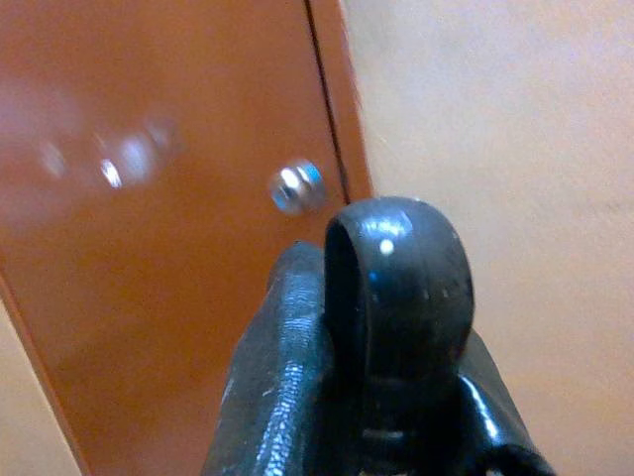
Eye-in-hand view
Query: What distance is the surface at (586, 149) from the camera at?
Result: 14.6 in
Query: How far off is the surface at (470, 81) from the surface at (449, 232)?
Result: 15.4 in
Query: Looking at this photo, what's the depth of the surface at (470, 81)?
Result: 15.6 in
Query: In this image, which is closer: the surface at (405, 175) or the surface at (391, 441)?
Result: The surface at (391, 441)
